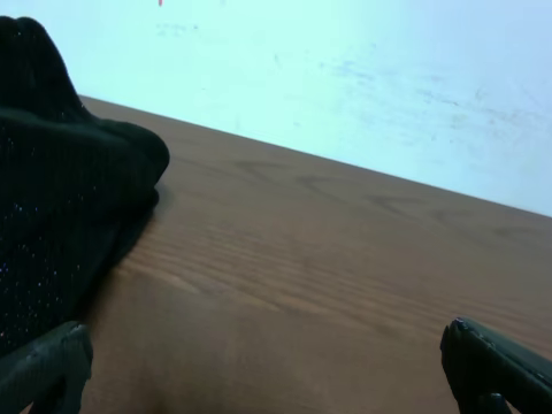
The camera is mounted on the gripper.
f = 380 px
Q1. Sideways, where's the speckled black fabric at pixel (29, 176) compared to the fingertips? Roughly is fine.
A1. Left: 14 cm.

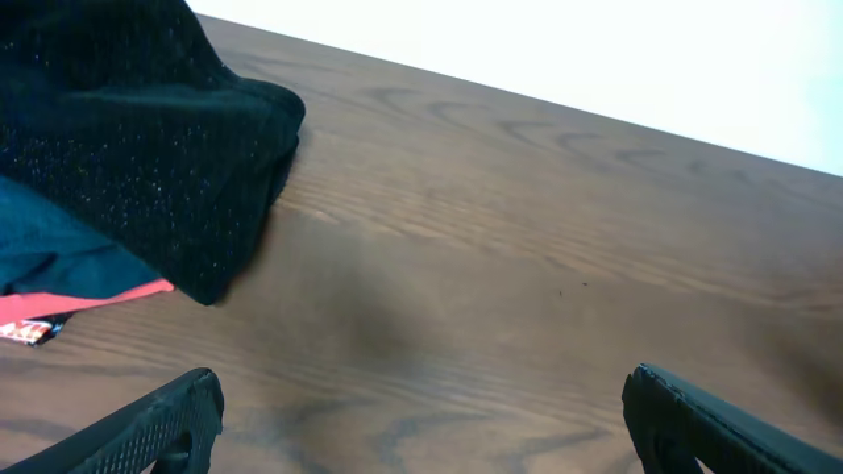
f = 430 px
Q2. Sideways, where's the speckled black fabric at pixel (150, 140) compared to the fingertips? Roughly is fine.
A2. Left: 20 cm.

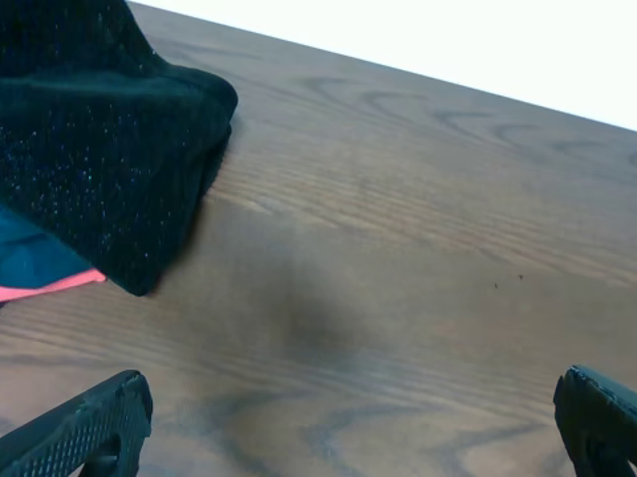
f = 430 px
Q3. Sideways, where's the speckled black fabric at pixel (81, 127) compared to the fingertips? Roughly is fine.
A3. Left: 20 cm.

